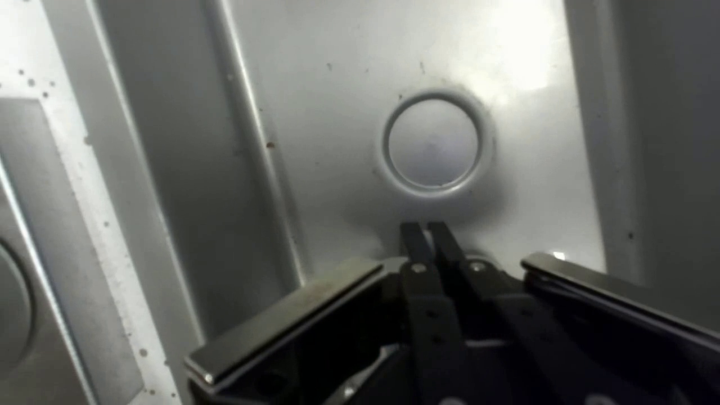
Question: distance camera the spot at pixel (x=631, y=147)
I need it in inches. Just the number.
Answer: 6.4

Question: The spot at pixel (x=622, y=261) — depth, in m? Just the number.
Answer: 0.173

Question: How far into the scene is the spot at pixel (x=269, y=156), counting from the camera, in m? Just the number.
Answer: 0.183

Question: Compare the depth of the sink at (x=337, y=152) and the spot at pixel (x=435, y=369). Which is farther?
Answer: sink at (x=337, y=152)

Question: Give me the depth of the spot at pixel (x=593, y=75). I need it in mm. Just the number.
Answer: 161

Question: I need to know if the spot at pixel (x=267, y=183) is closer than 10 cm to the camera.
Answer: no

